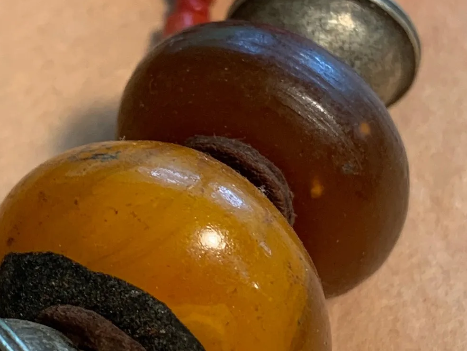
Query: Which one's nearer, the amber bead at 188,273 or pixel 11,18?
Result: amber bead at 188,273
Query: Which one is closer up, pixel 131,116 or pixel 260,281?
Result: pixel 260,281
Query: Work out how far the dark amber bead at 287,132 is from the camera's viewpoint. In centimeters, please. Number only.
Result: 14.3
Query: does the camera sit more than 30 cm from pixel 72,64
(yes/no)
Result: no
